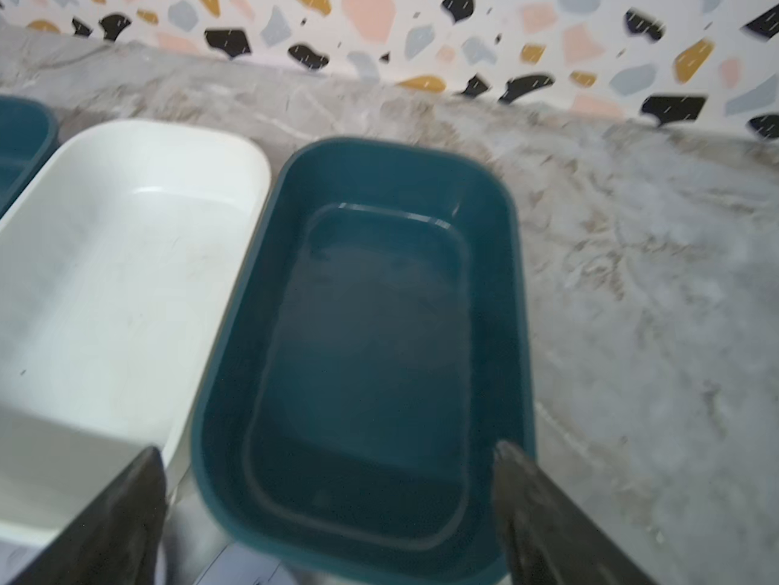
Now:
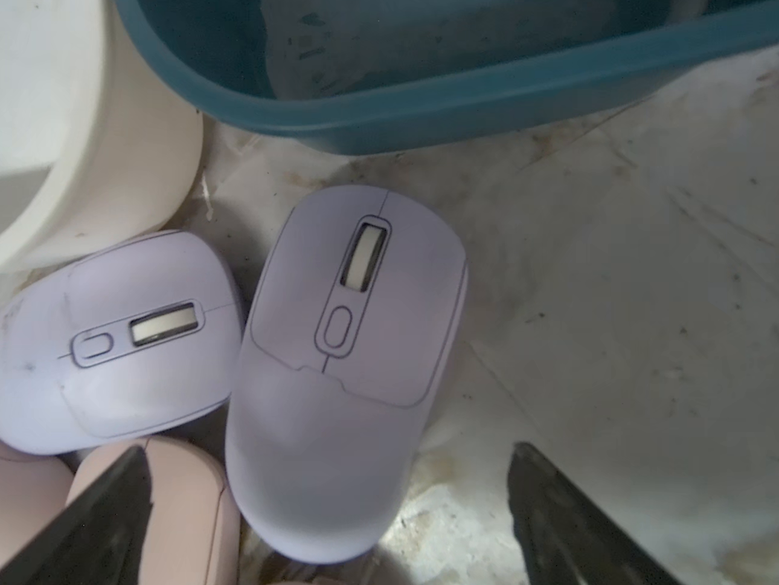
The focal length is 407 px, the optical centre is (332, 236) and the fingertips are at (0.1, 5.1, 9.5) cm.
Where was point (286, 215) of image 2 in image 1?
[215, 553]
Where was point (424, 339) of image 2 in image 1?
out of view
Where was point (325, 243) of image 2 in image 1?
out of view
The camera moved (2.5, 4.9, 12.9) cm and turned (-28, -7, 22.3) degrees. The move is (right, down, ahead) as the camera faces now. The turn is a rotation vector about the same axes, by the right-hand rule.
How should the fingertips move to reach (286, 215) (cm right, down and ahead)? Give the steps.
Match in image 1: (215, 553)
Lens distortion: small, but non-square pixels can throw off triangulation
Estimated depth ≈ 14.7 cm
Right of the camera = (x − centre x) × depth ÷ focal length = (286 − 332) × 14.7 ÷ 407 = -1.7 cm
Down from the camera = (y − centre y) × depth ÷ focal length = (215 − 236) × 14.7 ÷ 407 = -0.8 cm
Offset = (right, down, depth) − fingertips = (-1.7, -0.8, 14.7) − (0.1, 5.1, 9.5) = (-1.8, -5.9, 5.2) cm
Is that point where the fingertips would close? no
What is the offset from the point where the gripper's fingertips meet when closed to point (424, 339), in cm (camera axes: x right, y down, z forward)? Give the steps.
Match in image 1: out of view, so can't triangulate
Estimated depth ≈ 10.3 cm
Right of the camera ≈ 2.4 cm
Down from the camera ≈ 2.4 cm
Offset = (right, down, depth) − fingertips = (2.4, 2.4, 10.3) − (0.1, 5.1, 9.5) = (2.3, -2.7, 0.8) cm
Is that point where the fingertips would close? no
